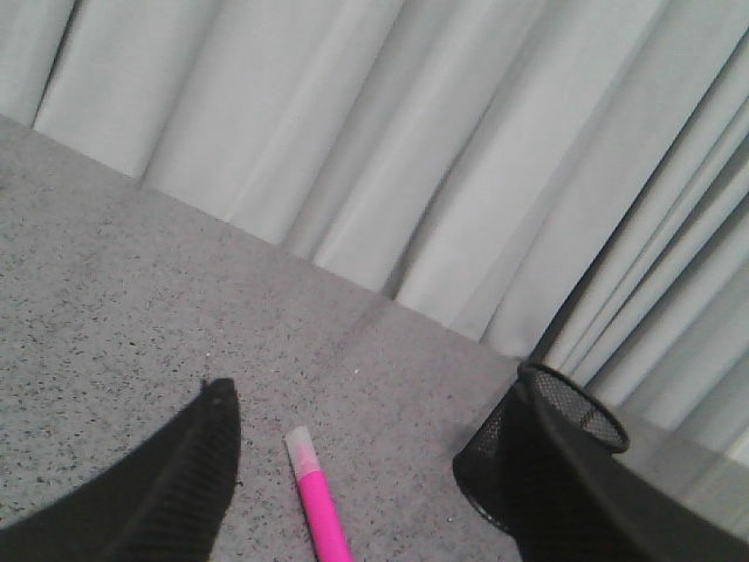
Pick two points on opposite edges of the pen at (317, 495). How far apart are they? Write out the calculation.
Actual size ≈ 1.7 cm
Endpoints: (300, 502), (329, 492)
Size in the image = √((329 - 300)² + (502 - 492)²) = 31 px
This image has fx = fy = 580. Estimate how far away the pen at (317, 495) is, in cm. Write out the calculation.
Depth = focal length · actual size / size in the image = 580 · 1.7 / 31 = 31.8 cm
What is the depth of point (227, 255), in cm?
54.9
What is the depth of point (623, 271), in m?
0.738
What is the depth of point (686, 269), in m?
0.786
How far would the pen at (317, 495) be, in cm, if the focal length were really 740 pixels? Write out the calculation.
Depth = focal length · actual size / size in the image = 740 · 1.7 / 31 = 40.6 cm
